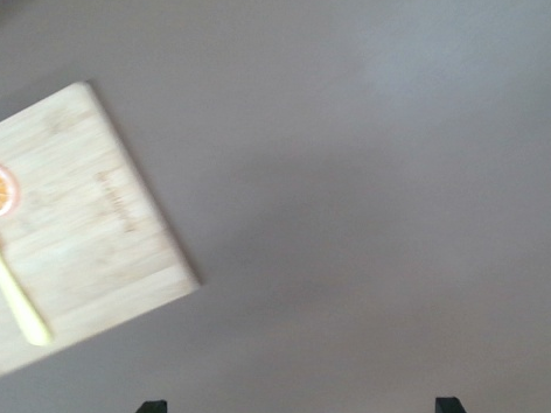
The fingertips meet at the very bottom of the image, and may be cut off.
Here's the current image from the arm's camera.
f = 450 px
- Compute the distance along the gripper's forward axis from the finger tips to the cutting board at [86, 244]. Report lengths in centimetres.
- 33.0 cm
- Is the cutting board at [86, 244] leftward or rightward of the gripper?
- Left
